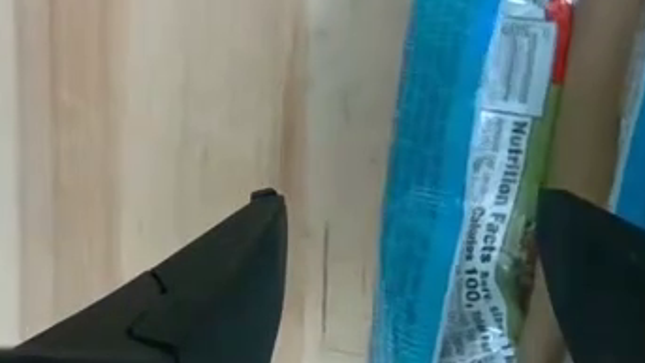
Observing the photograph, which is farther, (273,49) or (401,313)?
(273,49)

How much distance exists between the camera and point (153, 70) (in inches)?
5.58

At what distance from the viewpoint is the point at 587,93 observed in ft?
0.355

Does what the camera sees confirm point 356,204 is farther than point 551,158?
Yes

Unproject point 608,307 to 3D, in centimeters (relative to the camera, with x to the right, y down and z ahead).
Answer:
(3.9, 1.7, 8.2)

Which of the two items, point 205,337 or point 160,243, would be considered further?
point 160,243

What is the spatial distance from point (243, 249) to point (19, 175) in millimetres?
92

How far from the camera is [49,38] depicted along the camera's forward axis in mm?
146

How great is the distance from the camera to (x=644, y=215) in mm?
106

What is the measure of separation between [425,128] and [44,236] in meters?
0.096

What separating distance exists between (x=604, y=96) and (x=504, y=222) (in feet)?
0.100

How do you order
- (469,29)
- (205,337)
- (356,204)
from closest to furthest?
(205,337)
(469,29)
(356,204)

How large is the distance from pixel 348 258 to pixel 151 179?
0.160 feet

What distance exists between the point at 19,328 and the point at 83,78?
2.40 inches

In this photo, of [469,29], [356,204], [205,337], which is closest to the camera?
[205,337]

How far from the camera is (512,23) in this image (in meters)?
0.102

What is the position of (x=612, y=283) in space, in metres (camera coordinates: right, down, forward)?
(0.039, 0.013, 0.080)

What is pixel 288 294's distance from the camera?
5.52 inches

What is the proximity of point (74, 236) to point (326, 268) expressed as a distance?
6.0 centimetres

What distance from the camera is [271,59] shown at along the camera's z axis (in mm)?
136

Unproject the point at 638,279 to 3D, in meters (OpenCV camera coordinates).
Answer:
(0.039, 0.012, 0.074)

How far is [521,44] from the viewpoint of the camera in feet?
0.337

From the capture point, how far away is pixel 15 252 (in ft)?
0.500
